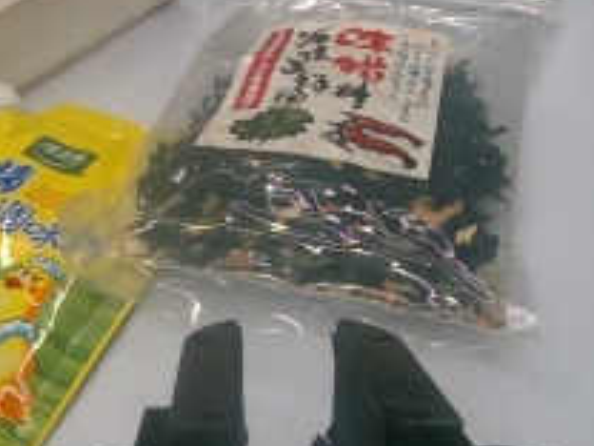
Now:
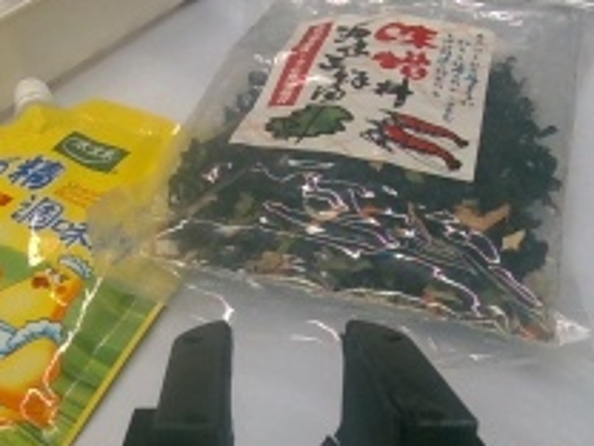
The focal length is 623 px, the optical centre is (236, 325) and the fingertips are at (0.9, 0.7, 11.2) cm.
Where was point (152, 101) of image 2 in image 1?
[120, 105]
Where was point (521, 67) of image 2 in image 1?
[474, 70]
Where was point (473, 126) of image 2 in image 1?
[428, 127]
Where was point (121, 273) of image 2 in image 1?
[92, 272]
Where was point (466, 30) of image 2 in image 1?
[422, 34]
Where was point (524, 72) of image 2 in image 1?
[477, 75]
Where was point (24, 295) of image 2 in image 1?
out of view
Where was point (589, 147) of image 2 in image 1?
[537, 145]
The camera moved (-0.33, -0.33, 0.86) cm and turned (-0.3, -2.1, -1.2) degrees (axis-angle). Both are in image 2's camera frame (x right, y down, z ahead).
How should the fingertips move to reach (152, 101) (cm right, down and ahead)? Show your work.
Match in image 1: (120, 105)
Lens distortion: small
Without the rotation = (120, 105) rotated by (0.3, 2.1, 1.2) degrees = (148, 101)
Disparity in x = 148 − 152 = -4 px, too small to triangulate
Depth ≈ 34.2 cm
Right of the camera = (x − centre x) × depth ÷ focal length = (152 − 236) × 34.2 ÷ 623 = -4.6 cm
Down from the camera = (y − centre y) × depth ÷ focal length = (101 − 325) × 34.2 ÷ 623 = -12.3 cm
From the fingertips = (right, down, depth) − fingertips = (-4.6, -12.3, 34.2) − (0.9, 0.7, 11.2) = (-5.5, -13.0, 23.0) cm
Between the fingers? no
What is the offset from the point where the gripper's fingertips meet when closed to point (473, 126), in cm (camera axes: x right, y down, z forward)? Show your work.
Match in image 1: (428, 127)
Lens distortion: small
Without the rotation = (428, 127) rotated by (0.3, 2.1, 1.2) degrees = (458, 125)
Disparity in x = 458 − 473 = -15 px
Pixels from centre = 458 − 236 = 222 px
Depth = (focal length × move right − pixels from centre × move ahead) ÷ disparity = (623 × (-0.33) − 222 × 0.86) ÷ (-15) = (-205.59 − 190.92) ÷ (-15) = -396.51 ÷ (-15) = 26.4 cm
Right of the camera = (x − centre x) × depth ÷ focal length = (473 − 236) × 26.4 ÷ 623 = 10.0 cm
Down from the camera = (y − centre y) × depth ÷ focal length = (126 − 325) × 26.4 ÷ 623 = -8.4 cm
From the fingertips = (right, down, depth) − fingertips = (10.0, -8.4, 26.4) − (0.9, 0.7, 11.2) = (9.1, -9.1, 15.2) cm
Between the fingers? no
